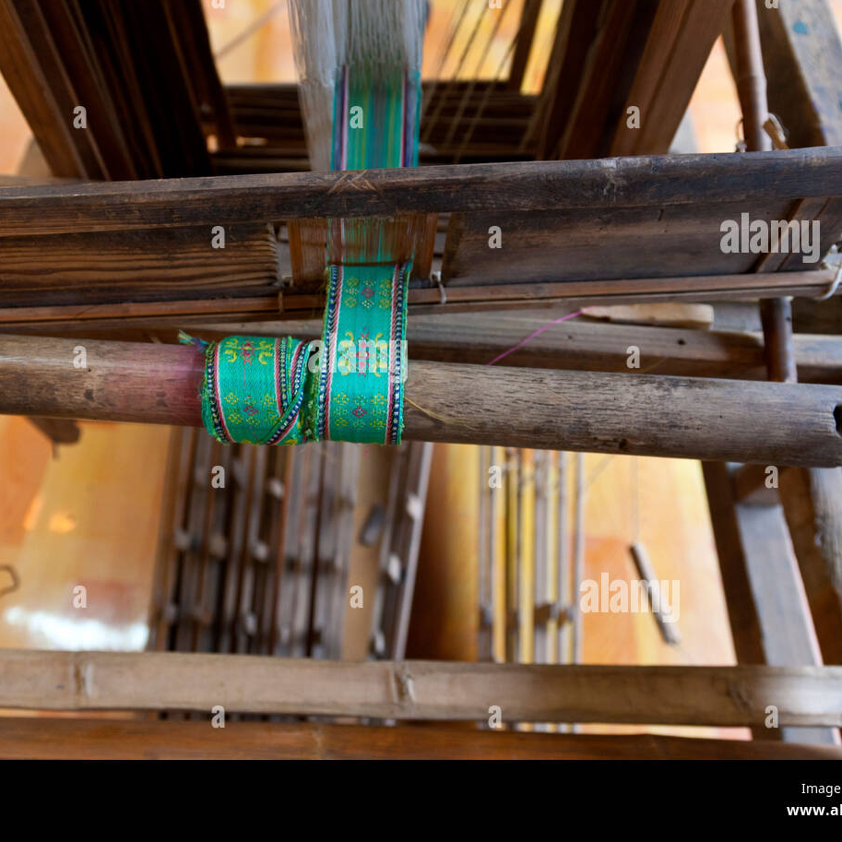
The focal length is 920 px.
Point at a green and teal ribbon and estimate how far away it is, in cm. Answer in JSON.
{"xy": [353, 310], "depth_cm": 58.4}
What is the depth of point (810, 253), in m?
0.608
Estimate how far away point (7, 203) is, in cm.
54.9
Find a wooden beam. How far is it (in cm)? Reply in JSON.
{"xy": [419, 302], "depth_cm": 62.6}
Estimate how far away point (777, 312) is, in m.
0.658
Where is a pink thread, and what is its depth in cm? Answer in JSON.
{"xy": [536, 334], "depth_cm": 67.0}
